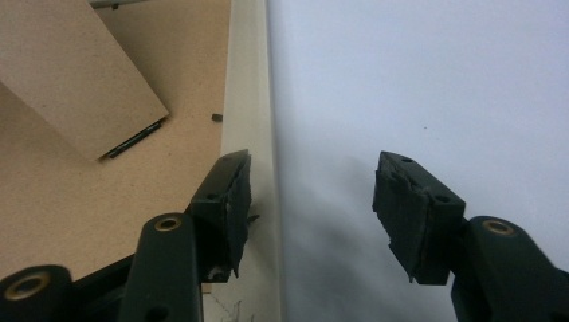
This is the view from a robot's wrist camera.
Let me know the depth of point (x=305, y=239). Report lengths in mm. Its depth is about 123 mm.
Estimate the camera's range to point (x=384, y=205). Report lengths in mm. Roughly 87 mm from the viewpoint.
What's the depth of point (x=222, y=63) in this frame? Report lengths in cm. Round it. Its depth is about 19 cm.
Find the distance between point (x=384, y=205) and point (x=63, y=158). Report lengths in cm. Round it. Straight line: 18 cm.
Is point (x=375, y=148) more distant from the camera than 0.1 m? yes
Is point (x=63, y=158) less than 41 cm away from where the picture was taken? yes
